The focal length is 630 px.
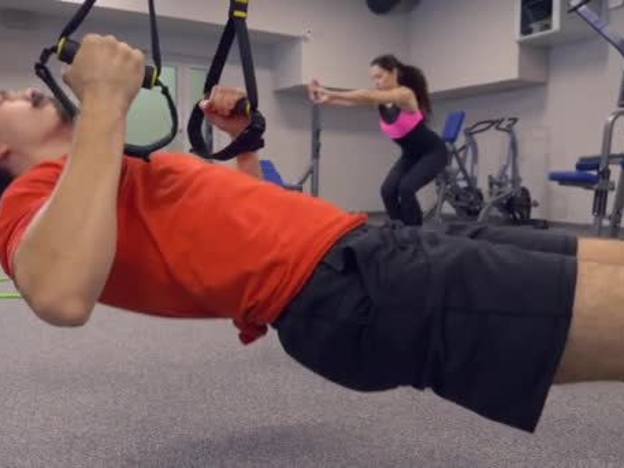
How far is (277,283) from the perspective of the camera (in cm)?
89

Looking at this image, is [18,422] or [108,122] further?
[18,422]

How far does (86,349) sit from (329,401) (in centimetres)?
86

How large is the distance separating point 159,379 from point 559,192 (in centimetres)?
589

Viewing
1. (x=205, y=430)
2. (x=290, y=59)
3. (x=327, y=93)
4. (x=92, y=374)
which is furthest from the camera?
(x=290, y=59)

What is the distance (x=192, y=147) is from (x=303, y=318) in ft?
1.74

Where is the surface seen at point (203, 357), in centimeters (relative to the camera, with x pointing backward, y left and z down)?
(-187, 32, 37)

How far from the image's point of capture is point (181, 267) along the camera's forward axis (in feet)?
3.04

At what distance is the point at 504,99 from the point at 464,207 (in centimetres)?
149

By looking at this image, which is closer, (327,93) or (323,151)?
(327,93)

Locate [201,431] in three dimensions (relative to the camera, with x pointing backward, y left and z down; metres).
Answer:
(-1.34, 0.23, 0.42)

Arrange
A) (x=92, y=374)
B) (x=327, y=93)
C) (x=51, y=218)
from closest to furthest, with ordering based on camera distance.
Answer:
1. (x=51, y=218)
2. (x=92, y=374)
3. (x=327, y=93)

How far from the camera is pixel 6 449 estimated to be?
48.7 inches

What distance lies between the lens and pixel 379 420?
143 centimetres

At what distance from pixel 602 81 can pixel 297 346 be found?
6.11 m

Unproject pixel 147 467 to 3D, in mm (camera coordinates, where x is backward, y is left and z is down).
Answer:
(-1190, 313, 442)

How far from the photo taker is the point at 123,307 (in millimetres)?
1017

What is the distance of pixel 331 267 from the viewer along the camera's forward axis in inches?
35.4

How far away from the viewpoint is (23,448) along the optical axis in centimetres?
125

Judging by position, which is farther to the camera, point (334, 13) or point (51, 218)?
point (334, 13)

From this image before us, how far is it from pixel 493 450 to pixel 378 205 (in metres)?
7.12

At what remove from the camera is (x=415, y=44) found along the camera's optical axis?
7.77m

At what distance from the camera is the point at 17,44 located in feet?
20.0
